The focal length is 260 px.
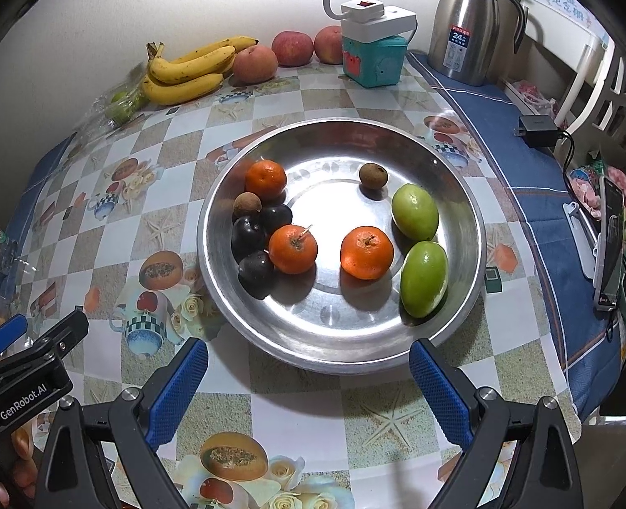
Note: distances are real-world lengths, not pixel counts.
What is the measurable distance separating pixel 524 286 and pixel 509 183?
134 mm

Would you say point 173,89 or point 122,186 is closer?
point 122,186

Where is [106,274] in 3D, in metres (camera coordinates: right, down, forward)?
(-0.226, 0.018, 0.213)

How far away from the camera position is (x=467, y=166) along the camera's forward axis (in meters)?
0.246

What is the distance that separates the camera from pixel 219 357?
0.177m

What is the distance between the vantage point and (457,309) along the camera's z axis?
0.153 m

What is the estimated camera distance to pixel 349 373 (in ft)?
0.458

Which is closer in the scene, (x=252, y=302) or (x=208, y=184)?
(x=252, y=302)

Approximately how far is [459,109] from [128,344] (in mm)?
514

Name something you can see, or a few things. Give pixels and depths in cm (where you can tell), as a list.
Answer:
- charger [536, 128]
- steel bowl [466, 215]: 19.0 cm
- bench [300, 399]: 16.1 cm
- teal box [372, 61]: 27.5 cm

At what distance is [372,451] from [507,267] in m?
0.200

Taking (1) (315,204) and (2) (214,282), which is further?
(1) (315,204)

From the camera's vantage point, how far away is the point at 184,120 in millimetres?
308

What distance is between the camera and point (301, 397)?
0.162m

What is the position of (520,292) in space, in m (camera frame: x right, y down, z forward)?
(0.198, 0.032, 0.182)

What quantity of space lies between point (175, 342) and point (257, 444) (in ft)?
0.350

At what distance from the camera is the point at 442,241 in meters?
0.204

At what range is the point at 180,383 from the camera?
76mm
